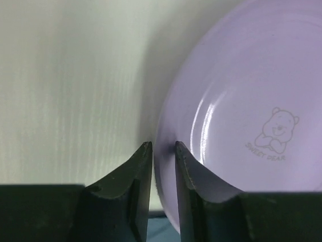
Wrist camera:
Camera-to-purple plate at (250, 96) range in cm?

14.1 centimeters or so.

Straight-line distance, the spot at (251, 105) to the purple plate at (250, 96) in cm?

0.7 centimeters or so.

Say the depth of the spot at (201, 219). Use cm.

5.0 centimeters from the camera.

Calculate the distance from the spot at (141, 203) to the spot at (320, 25). Use cm.

Looks like 14.4 centimeters.

Who's farther from the camera here, the spot at (320, 25) or the spot at (141, 203)?

It would be the spot at (320, 25).

Distance of the spot at (251, 105) from the lens in cm?

It's roughly 14.3 centimeters from the lens.

Is the spot at (44, 55) more than 30 centimeters from where the picture was taken? (Y/N)

N

Estimate the camera's range to the spot at (306, 51). Use cm.

Estimated at 13.7 centimeters.

